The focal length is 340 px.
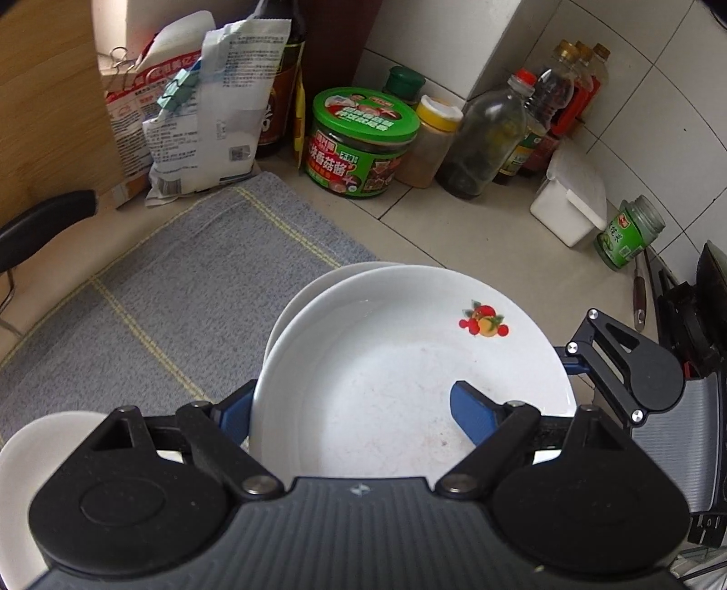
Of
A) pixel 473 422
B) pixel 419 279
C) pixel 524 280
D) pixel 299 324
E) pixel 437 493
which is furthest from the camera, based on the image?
pixel 524 280

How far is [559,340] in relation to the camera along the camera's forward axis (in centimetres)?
31.6

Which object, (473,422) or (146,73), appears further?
(146,73)

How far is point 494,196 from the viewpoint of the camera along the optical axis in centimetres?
41.2

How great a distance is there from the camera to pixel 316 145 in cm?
28.9

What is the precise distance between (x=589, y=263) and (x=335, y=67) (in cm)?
43.7

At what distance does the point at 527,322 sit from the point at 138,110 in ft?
1.085

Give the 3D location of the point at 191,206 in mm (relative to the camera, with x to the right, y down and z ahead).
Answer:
(-142, -86, 256)

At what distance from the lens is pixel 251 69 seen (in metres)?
0.208

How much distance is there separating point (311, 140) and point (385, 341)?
8.82 inches

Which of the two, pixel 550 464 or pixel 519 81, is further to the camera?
pixel 519 81

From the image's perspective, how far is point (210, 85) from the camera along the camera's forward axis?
201mm

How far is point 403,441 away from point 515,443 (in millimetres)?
87

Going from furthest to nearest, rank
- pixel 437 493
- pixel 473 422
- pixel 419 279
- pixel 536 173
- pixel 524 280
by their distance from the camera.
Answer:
pixel 536 173
pixel 524 280
pixel 419 279
pixel 473 422
pixel 437 493

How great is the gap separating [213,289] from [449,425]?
0.181 metres

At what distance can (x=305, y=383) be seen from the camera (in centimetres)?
14.7

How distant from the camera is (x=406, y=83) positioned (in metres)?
0.297

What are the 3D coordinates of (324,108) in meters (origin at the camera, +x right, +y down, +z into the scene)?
(-0.030, -0.178, 0.265)

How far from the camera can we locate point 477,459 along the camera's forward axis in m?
0.068

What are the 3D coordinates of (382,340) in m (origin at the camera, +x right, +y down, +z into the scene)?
(0.012, 0.016, 0.167)

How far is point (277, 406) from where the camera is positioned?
5.21 inches

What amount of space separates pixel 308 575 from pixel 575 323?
399mm

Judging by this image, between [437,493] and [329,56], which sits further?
[329,56]
